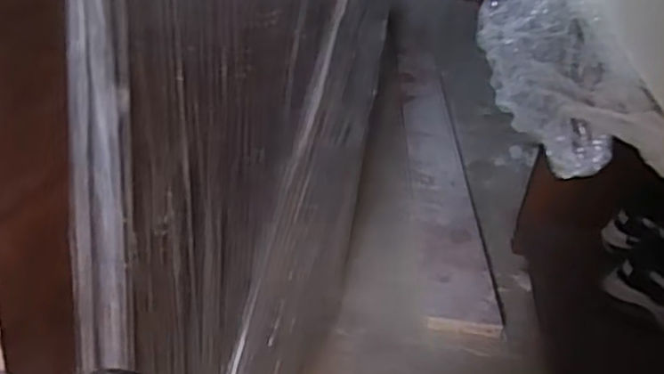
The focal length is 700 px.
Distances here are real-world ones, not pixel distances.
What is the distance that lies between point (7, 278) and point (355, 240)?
866 mm

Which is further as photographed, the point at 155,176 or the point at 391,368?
the point at 391,368

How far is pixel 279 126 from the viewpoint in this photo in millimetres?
462

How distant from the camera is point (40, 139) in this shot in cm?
21.4

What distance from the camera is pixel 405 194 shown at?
120.8 centimetres

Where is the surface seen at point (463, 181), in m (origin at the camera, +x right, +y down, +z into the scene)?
(0.242, -0.011, 1.289)

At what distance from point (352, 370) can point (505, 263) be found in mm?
372

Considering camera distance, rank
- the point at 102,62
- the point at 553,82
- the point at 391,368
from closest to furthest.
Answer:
the point at 102,62 < the point at 553,82 < the point at 391,368

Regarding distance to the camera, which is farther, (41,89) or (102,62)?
(102,62)

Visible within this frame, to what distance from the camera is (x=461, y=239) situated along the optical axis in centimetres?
110.7

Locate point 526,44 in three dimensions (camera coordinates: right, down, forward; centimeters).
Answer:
(14.0, -10.3, 50.5)

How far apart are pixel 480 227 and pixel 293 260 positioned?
0.634m

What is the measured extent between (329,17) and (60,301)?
0.312m

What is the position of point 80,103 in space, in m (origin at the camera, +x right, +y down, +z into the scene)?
(-0.083, -0.027, 0.231)

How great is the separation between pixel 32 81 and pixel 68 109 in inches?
0.86

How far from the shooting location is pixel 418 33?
206.6 centimetres

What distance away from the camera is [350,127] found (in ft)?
2.271

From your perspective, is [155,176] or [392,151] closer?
[155,176]

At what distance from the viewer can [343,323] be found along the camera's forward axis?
36.23 inches

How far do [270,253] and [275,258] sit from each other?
22 mm

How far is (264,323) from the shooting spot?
1.855 feet

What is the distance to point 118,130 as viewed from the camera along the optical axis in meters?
0.254

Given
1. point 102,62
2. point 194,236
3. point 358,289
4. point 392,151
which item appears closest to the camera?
point 102,62
